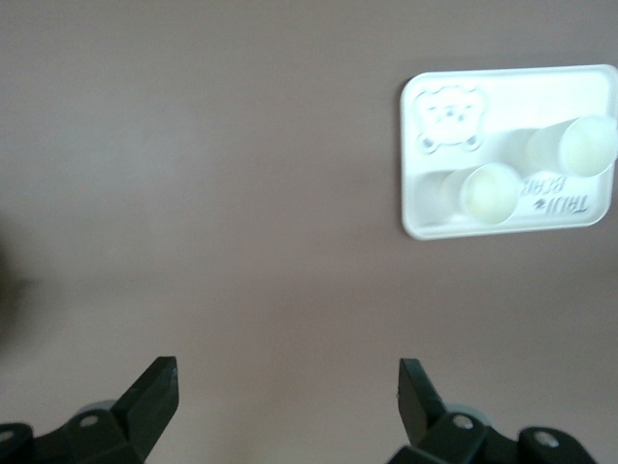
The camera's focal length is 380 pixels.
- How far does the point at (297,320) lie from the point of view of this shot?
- 550 mm.
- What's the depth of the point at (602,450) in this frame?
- 632 mm.
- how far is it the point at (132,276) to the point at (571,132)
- 604 mm.
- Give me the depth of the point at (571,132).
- 463 mm.
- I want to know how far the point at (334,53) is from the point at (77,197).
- 386 mm.
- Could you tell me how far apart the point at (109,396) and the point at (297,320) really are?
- 302 mm.
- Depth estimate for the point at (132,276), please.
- 521 mm.
